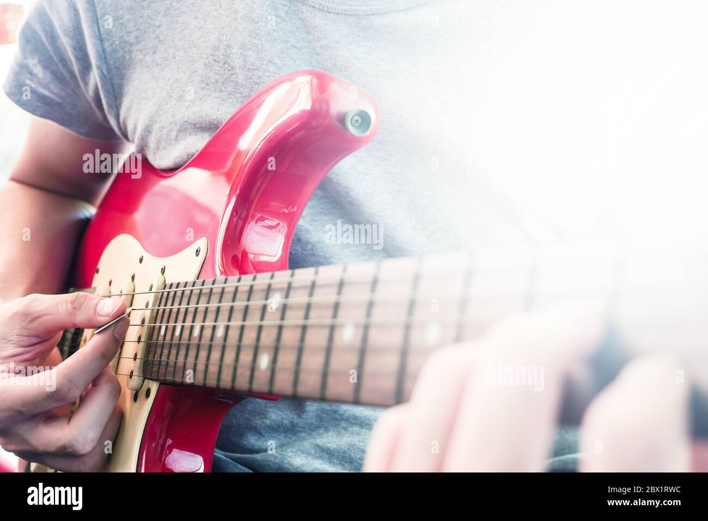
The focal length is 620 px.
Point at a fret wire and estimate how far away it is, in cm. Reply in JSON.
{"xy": [406, 334], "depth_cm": 24.7}
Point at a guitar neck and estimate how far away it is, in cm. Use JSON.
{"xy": [355, 321], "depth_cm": 26.4}
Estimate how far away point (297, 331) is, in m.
0.288
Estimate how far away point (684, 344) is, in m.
0.196
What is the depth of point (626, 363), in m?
0.205
